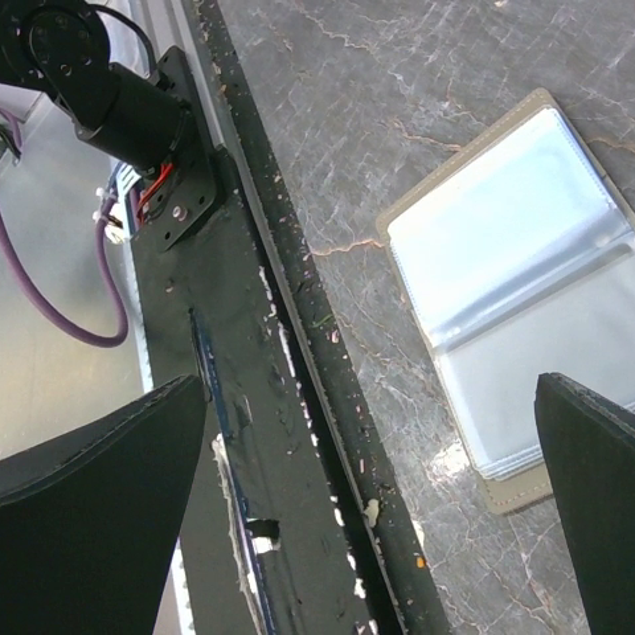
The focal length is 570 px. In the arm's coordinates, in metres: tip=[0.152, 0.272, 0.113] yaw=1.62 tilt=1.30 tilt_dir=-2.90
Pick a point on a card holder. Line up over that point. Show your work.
Card holder: pixel (557, 298)
Where the gripper would land: (511, 432)
Offset right in the picture ~ 0.024 m
Offset up in the picture ~ 0.050 m
Picture right, in the arm's axes = (cos(yaw), sin(yaw)) = (cos(1.62), sin(1.62)) = (-0.049, 0.999)
Picture up, in the arm's axes = (-sin(yaw), cos(yaw)) = (-0.999, -0.049)
Move = offset right * picture right + offset up * picture up = 0.024 * (-0.049, 0.999) + 0.050 * (-0.999, -0.049) = (-0.051, 0.022) m
New position = tip + move = (0.152, 0.272) + (-0.051, 0.022) = (0.101, 0.294) m
Distance to move = sqrt((-0.051)**2 + 0.022**2) = 0.056 m
Lined up already (within 0.02 m)? 0.056 >= 0.02, so no
